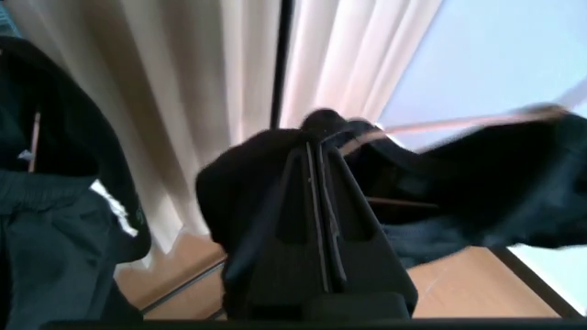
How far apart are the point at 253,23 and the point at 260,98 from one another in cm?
25.3

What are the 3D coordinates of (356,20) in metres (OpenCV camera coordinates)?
(0.202, -0.447, 0.914)

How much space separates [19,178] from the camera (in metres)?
0.270

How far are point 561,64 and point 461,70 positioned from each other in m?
0.324

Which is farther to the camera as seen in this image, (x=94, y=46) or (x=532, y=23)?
(x=532, y=23)

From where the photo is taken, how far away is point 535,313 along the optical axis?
1.283 m

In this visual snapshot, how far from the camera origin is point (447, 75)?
128.2 centimetres

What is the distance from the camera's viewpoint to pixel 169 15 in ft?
1.700

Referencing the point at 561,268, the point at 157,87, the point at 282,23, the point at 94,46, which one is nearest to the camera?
the point at 282,23

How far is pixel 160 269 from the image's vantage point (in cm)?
121.7

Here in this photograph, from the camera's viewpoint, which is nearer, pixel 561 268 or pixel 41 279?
pixel 41 279

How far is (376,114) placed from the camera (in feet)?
5.375

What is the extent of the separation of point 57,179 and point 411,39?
1324 millimetres

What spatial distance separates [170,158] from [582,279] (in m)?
1.595

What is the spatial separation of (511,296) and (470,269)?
0.190 meters

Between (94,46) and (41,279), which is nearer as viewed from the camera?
(41,279)

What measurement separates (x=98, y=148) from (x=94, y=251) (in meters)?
0.136

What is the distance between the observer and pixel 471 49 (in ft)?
3.791

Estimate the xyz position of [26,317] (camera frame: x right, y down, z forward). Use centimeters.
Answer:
(-23.2, 13.4, 26.0)

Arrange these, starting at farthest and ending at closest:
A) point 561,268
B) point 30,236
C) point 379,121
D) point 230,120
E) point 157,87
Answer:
point 379,121 → point 561,268 → point 230,120 → point 157,87 → point 30,236

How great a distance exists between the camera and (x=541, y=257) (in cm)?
126.1

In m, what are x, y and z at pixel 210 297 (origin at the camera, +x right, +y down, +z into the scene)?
(-0.318, 0.523, 1.172)

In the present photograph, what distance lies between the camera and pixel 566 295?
1243 millimetres
